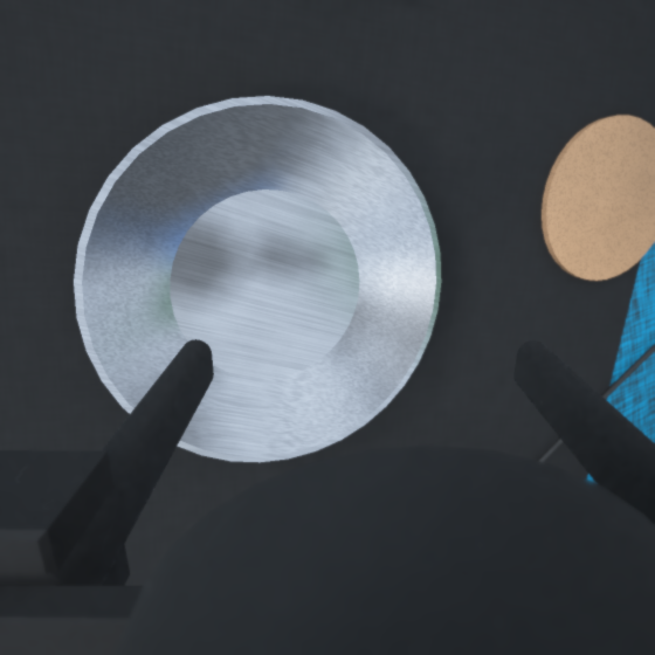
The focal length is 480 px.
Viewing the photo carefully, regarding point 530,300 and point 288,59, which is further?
point 530,300

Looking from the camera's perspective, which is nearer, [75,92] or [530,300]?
[75,92]

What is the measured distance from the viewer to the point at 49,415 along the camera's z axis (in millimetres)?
227

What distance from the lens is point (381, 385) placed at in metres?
0.256

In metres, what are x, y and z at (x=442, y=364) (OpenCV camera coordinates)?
(0.070, 0.022, 0.290)

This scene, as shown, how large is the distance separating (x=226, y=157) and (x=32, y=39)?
8.4 centimetres

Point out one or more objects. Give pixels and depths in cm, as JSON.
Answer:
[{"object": "coaster", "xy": [601, 199], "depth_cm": 28.9}, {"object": "plate", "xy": [261, 274], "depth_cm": 23.6}]

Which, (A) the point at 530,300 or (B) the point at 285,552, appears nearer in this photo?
(B) the point at 285,552

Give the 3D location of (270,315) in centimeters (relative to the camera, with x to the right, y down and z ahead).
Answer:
(-2.9, -0.6, 24.3)

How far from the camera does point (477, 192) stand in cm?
26.6

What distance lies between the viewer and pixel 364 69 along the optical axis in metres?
0.229

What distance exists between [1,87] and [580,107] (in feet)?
0.943

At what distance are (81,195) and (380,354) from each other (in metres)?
0.162

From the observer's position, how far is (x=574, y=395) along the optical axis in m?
0.119

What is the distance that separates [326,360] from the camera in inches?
10.20

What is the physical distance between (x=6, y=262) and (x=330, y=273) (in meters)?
0.146

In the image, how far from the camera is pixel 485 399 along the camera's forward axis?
0.309 meters

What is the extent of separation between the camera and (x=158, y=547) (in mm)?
264
